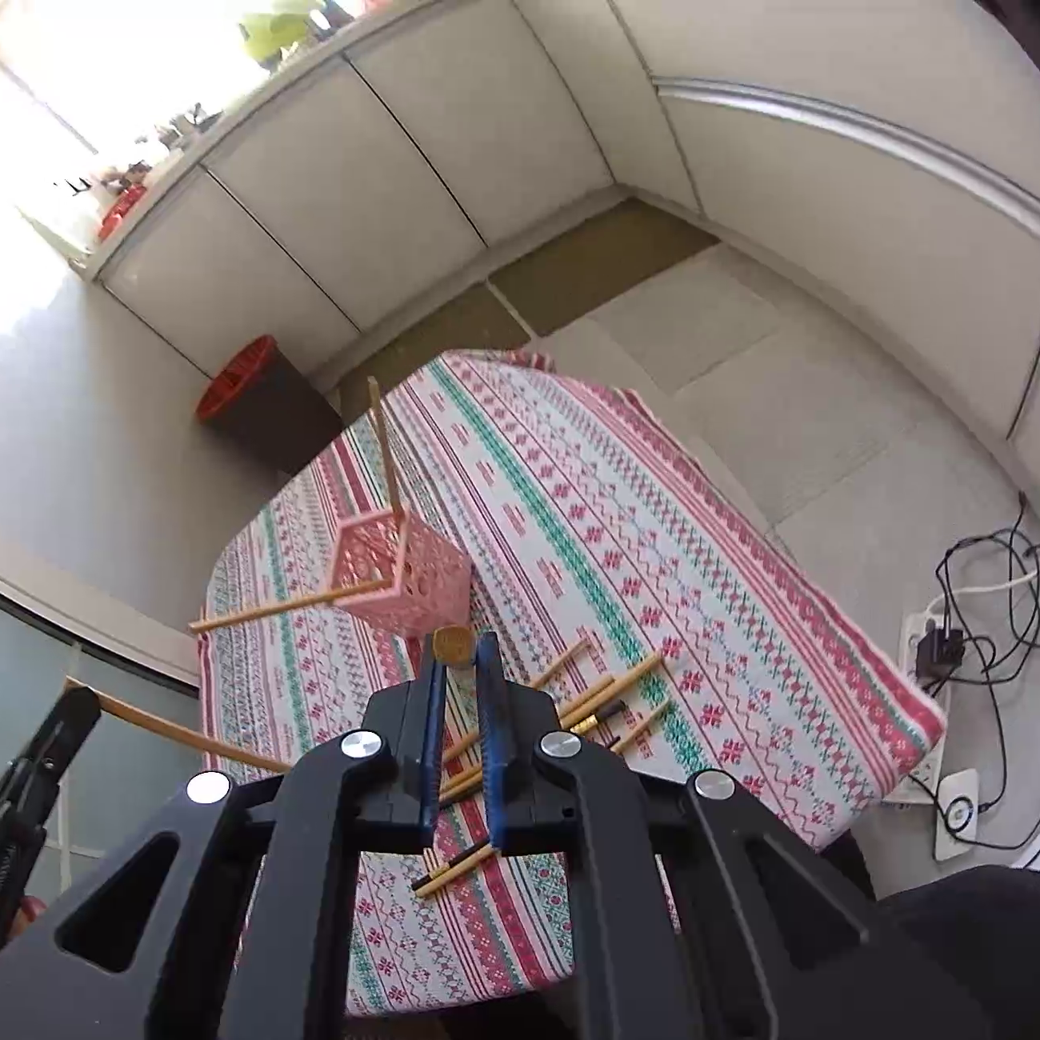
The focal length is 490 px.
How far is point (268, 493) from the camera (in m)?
1.184
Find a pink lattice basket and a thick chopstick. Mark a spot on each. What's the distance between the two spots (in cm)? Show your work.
Pink lattice basket: at (427, 598), depth ≈ 35.9 cm
Thick chopstick: at (360, 586), depth ≈ 36.8 cm
Offset in the image plane ≈ 5.2 cm
Depth offset = 36.8 - 35.9 = 0.9 cm
Distance = sqrt(offset in the image plane^2 + depth offset^2) = sqrt(5.2^2 + 0.9^2) = 5.3 cm
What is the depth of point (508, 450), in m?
0.480
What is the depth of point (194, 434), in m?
1.023
